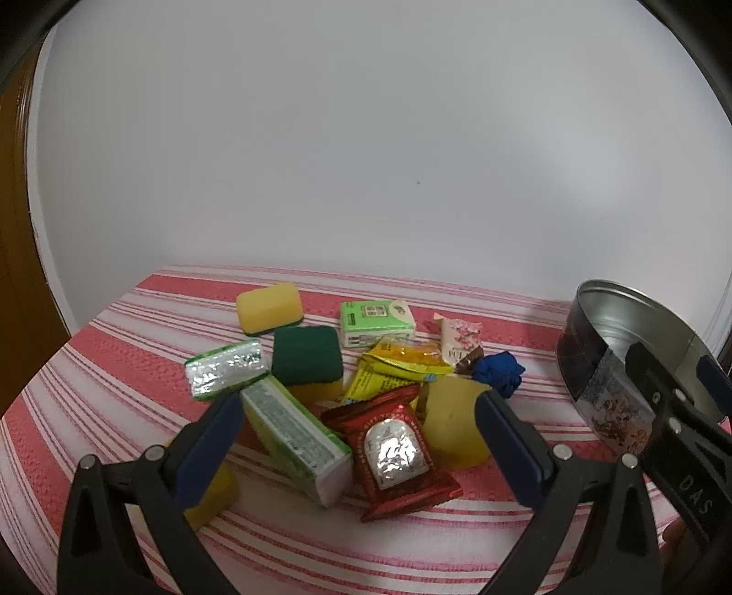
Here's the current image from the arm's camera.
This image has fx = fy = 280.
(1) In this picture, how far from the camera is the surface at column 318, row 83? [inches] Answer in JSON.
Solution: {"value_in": 11.3}
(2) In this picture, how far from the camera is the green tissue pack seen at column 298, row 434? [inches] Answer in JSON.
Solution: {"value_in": 5.1}
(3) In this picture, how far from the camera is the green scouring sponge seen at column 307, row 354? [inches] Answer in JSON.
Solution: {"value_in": 8.7}
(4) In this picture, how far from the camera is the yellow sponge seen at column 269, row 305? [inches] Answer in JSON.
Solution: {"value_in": 11.4}
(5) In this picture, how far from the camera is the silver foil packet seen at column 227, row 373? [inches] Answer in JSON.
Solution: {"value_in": 6.3}
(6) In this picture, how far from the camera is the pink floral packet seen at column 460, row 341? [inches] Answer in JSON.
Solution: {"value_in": 10.1}
